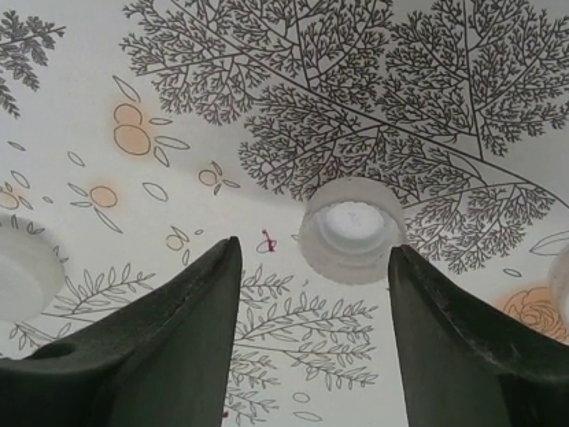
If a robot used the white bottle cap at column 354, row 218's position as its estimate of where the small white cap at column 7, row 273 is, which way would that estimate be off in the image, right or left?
Right
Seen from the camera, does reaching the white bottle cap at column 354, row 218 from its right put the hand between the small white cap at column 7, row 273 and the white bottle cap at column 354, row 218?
No
